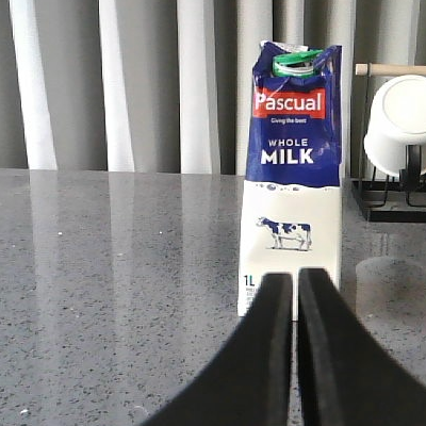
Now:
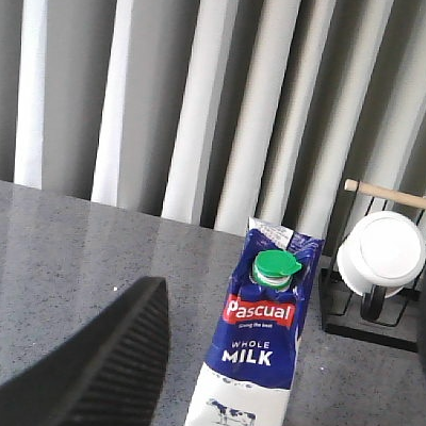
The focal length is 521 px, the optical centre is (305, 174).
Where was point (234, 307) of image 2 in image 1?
[262, 99]
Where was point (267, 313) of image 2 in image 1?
[298, 107]
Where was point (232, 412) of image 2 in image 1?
[285, 228]
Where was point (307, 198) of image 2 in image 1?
hidden
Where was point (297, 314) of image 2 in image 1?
[329, 99]
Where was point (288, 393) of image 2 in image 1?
[338, 191]
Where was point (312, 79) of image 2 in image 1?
out of view
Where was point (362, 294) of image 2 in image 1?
[398, 174]
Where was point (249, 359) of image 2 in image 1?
[290, 160]
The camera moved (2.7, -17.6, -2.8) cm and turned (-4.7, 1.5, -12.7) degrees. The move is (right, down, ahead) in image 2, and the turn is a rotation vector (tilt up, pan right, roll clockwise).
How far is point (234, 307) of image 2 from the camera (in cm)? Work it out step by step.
Same point in image 1: (262, 99)
Lens distortion: small
With the camera's turn undone = (262, 99) rotated by (4.7, -1.5, 12.7) degrees = (270, 46)
Disparity in y = 46 − 307 = -261 px
Pixels from centre = 46 − 174 = -128 px
Depth = (focal length × move down − pixels from centre × move ahead) / disparity = (521 × (-17.6) − (-128) × (-2.8)) / (-261) = (-9169.6 − 358.4) / (-261) = -9528 / (-261) = 36.5 cm
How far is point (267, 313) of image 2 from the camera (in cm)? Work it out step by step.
Same point in image 1: (298, 107)
Lens distortion: small
With the camera's turn undone = (298, 107) rotated by (4.7, -1.5, 12.7) degrees = (304, 62)
Disparity in y = 62 − 313 = -251 px
Pixels from centre = 62 − 174 = -112 px
Depth = (focal length × move down − pixels from centre × move ahead) / disparity = (521 × (-17.6) − (-112) × (-2.8)) / (-251) = (-9169.6 − 313.6) / (-251) = -9483.2 / (-251) = 37.8 cm
